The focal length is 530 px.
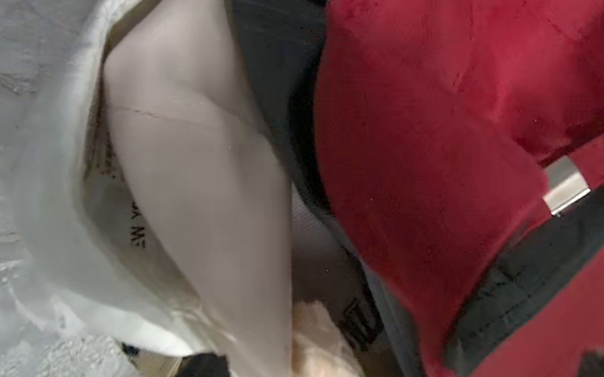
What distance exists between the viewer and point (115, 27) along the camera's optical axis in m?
0.179

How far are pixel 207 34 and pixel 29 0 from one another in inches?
6.90

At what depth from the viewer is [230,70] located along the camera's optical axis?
0.179 m

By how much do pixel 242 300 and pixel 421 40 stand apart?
91 millimetres

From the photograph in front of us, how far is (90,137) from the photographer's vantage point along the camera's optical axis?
17.4 centimetres

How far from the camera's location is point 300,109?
166 mm

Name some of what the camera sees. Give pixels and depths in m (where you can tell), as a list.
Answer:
- small metal buckle (565, 192)
- cream cap (168, 98): 0.171 m

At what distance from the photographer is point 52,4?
304mm

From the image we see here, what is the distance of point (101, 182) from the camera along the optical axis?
0.571 feet

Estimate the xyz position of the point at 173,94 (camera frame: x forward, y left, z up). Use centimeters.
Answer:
(17.2, 3.9, 2.9)

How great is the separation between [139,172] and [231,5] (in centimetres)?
6.0

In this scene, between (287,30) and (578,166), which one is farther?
(578,166)

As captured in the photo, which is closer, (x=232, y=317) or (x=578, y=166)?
(x=232, y=317)

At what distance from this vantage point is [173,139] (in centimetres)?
16.9

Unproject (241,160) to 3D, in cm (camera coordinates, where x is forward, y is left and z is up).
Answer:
(16.9, 1.7, 0.9)

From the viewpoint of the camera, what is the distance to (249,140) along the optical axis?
0.172 meters

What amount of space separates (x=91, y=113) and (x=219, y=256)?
0.057m
